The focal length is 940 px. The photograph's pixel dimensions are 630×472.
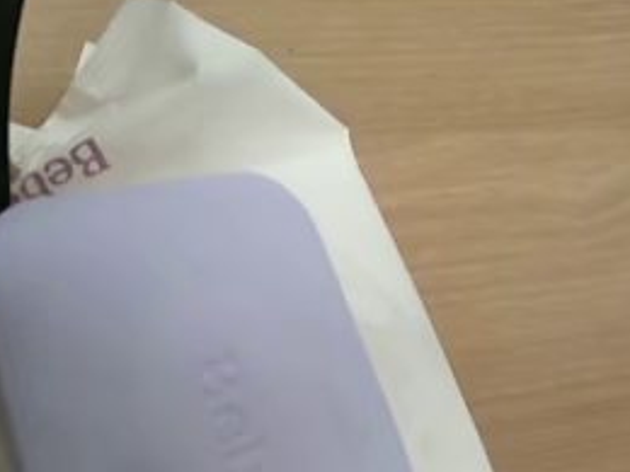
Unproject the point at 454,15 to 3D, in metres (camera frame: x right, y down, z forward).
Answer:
(0.043, -0.069, 0.305)

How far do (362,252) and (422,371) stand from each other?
26 millimetres

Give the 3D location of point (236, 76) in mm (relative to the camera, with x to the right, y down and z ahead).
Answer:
(-16, -32, 188)

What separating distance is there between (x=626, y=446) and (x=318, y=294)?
159 millimetres

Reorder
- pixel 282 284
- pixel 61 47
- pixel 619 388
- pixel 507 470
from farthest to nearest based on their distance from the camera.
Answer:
pixel 619 388 → pixel 507 470 → pixel 61 47 → pixel 282 284

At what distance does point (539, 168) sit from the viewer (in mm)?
302

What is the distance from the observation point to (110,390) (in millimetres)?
146

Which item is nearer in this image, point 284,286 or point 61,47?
point 284,286

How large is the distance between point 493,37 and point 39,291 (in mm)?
204

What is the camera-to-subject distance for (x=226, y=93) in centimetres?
18.5

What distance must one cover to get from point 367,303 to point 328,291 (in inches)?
0.46

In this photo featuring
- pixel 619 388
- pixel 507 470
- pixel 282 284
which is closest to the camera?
pixel 282 284

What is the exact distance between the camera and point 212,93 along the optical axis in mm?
184

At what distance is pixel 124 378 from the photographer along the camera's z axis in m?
0.15

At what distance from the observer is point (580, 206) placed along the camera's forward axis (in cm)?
30.5

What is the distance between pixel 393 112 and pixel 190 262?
141 mm

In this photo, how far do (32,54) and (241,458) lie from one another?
135 mm

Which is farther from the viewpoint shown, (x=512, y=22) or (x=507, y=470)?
(x=512, y=22)

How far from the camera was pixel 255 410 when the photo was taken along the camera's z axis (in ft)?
0.52

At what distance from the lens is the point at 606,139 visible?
318 mm

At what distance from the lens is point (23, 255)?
148mm

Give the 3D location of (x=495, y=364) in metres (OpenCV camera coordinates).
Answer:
(0.051, 0.037, 0.275)

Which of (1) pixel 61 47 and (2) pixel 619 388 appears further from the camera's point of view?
(2) pixel 619 388
